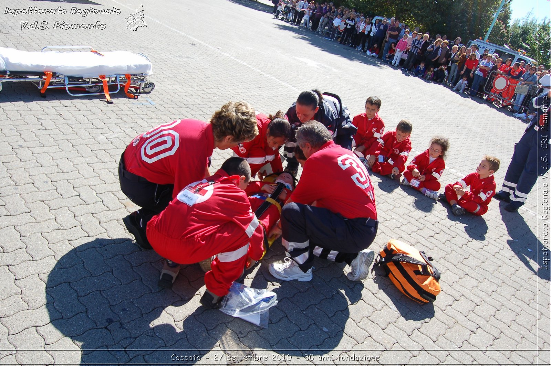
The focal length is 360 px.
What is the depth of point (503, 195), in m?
6.449
